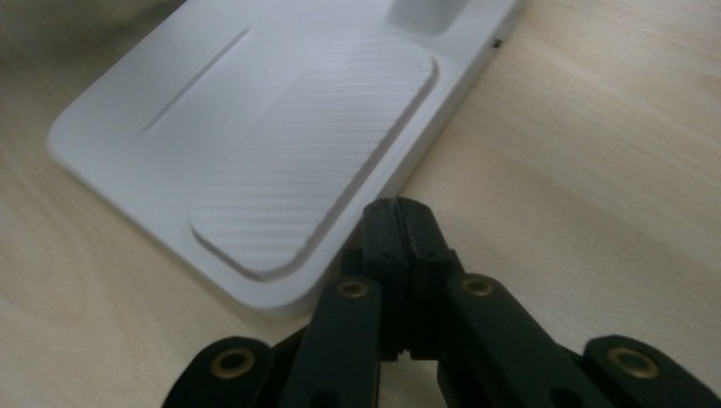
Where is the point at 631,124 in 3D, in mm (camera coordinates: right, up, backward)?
(92, 27, -124)

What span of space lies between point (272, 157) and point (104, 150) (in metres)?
0.069

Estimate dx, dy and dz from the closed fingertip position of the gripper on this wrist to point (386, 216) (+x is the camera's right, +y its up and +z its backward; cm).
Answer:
(-0.2, 0.3, 2.3)

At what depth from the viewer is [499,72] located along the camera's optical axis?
0.139 metres

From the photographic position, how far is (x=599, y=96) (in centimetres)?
13.0

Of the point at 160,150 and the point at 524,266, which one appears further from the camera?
the point at 160,150

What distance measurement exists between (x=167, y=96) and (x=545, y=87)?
0.142 m

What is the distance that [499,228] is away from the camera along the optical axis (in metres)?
0.115

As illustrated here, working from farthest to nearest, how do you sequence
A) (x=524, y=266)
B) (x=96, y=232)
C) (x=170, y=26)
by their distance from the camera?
(x=170, y=26), (x=96, y=232), (x=524, y=266)

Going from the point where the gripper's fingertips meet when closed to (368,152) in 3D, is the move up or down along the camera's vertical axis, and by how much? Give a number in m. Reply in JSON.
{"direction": "up", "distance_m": 0.023}

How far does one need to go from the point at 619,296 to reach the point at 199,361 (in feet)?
0.355

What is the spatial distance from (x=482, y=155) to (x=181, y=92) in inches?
4.52

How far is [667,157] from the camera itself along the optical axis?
0.118 meters

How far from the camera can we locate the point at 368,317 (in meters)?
0.062

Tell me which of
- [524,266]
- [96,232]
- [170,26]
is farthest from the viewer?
[170,26]

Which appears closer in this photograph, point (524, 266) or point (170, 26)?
point (524, 266)

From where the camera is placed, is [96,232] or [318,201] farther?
[96,232]

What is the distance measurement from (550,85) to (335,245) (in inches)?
3.96

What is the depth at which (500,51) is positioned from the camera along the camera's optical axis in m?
0.143

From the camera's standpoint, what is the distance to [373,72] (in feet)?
0.425

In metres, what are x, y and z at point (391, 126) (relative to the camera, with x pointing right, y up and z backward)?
(0.010, 0.025, -0.120)

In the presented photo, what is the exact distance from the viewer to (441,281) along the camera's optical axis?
7.6 cm

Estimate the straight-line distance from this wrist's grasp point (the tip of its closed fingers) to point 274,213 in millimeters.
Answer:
36

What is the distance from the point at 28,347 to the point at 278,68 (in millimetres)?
123

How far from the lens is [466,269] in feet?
0.365

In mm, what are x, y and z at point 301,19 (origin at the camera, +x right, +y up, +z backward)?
(-23, 74, -148)

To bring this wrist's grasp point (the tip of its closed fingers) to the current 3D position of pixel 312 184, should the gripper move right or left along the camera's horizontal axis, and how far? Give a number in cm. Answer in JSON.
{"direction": "left", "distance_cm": 2.4}
